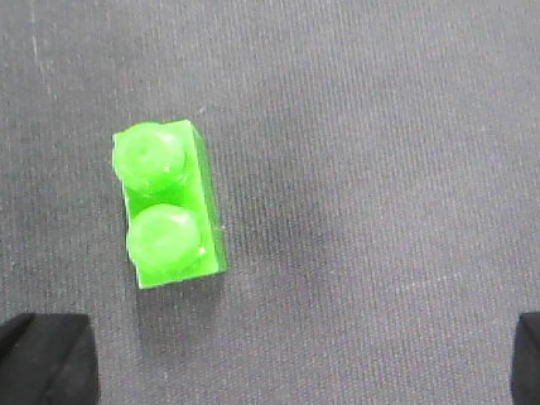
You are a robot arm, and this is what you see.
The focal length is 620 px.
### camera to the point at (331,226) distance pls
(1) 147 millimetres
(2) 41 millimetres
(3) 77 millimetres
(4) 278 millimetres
4

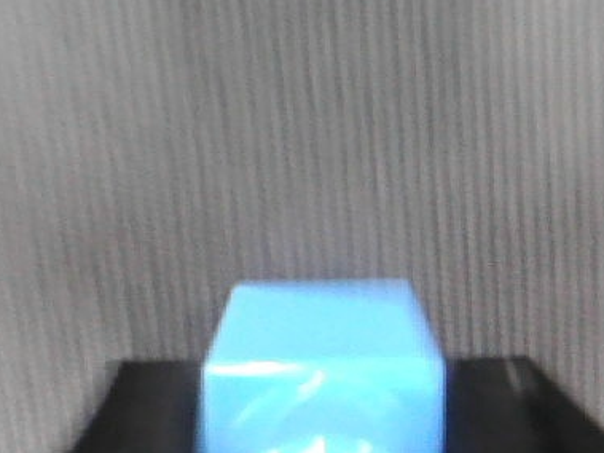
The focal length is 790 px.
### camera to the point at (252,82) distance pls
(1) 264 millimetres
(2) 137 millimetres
2

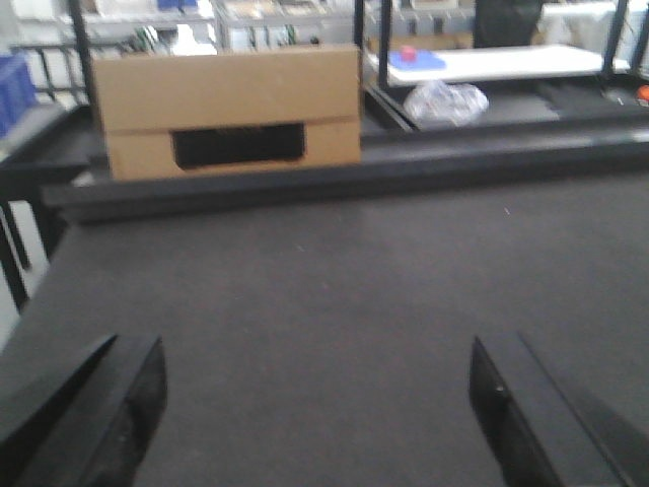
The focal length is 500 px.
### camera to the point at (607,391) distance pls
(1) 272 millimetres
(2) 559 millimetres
2

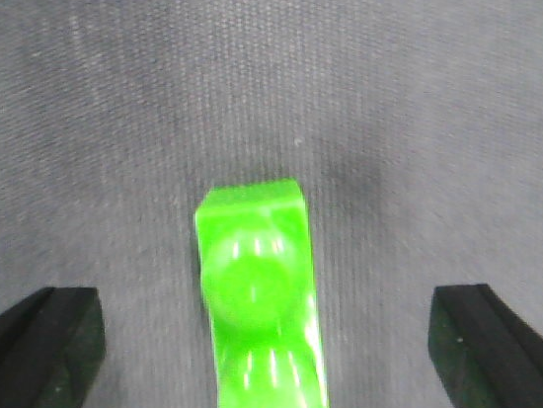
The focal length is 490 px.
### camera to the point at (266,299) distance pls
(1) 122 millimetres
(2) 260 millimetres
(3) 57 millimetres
1

